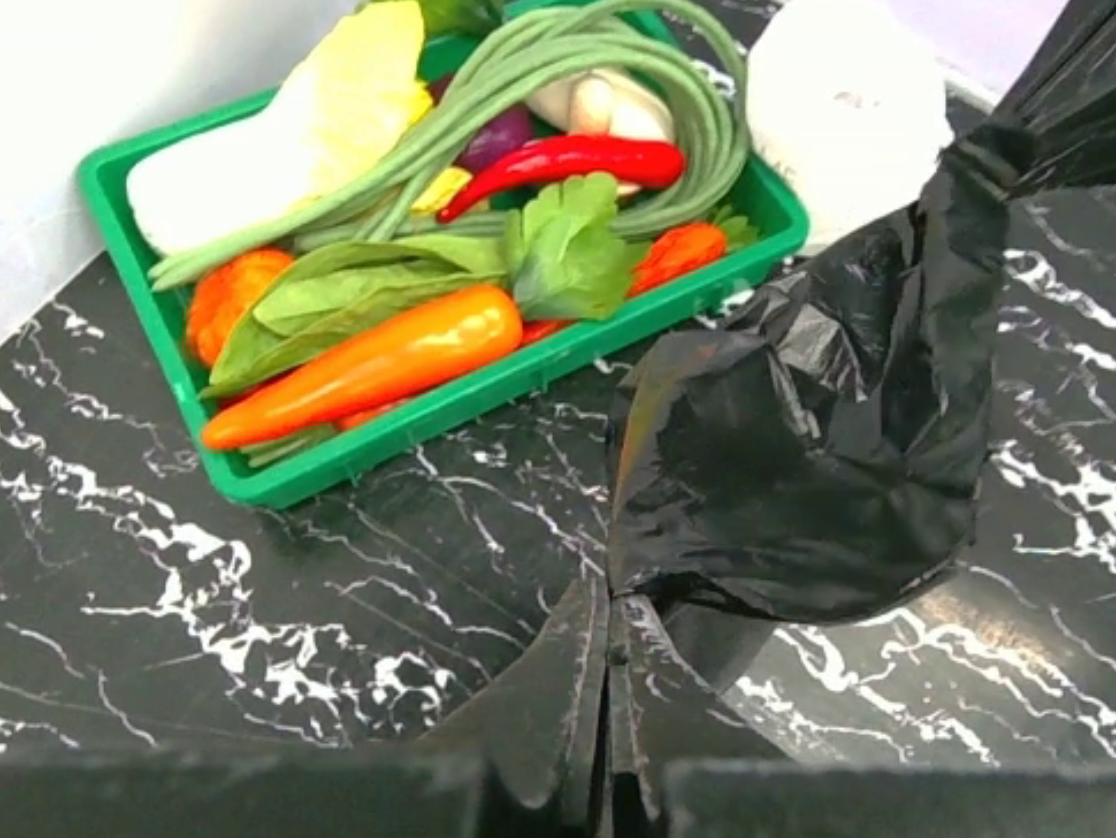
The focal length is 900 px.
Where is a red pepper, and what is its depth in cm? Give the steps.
Position in the image: (647, 164)
Endpoints: (465, 185), (678, 151)
Size in the image = sqrt((678 - 465)^2 + (185 - 151)^2) = 216 px
True size: about 13.8 cm
Distance from the camera = focal length * true size / size in the image = 900 * 13.8 / 216 = 57.5 cm
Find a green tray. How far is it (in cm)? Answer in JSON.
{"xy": [284, 482], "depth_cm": 45.8}
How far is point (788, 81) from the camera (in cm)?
52.3
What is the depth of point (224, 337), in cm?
48.5
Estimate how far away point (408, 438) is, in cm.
51.7
